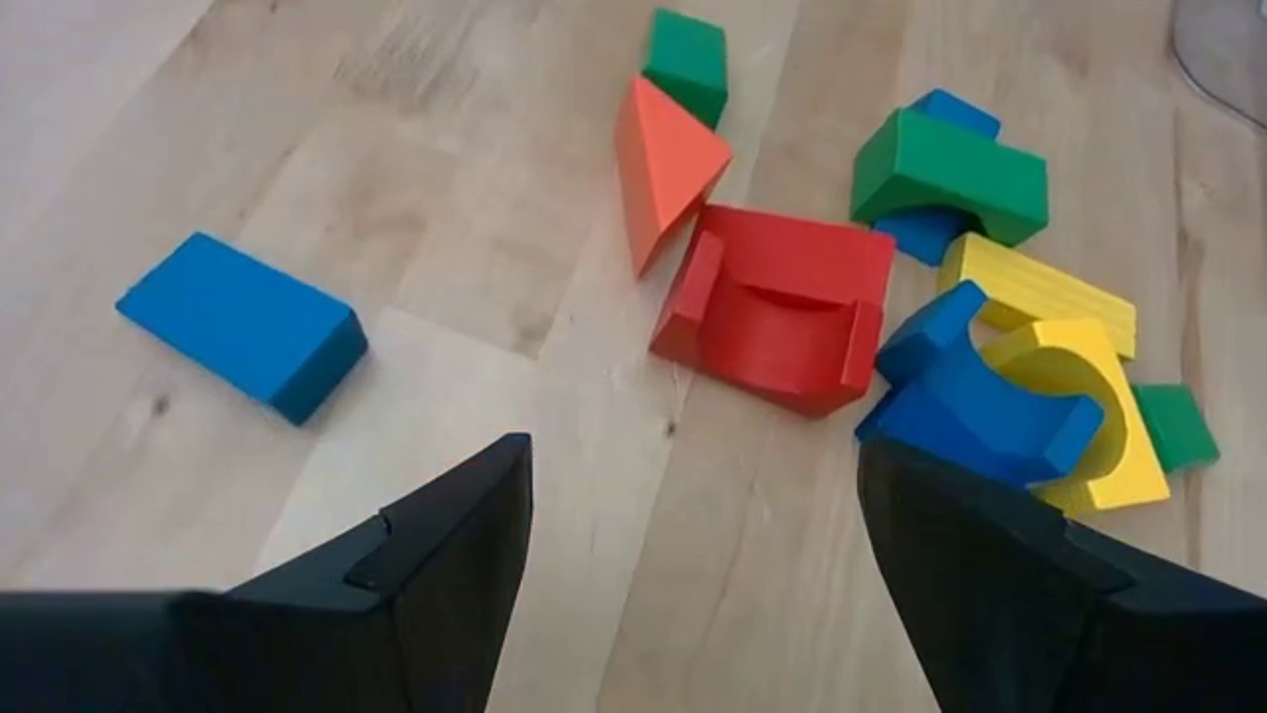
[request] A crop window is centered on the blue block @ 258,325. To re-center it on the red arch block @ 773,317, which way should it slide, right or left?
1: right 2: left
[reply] 1
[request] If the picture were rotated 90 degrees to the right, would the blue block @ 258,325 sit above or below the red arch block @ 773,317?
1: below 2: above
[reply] 2
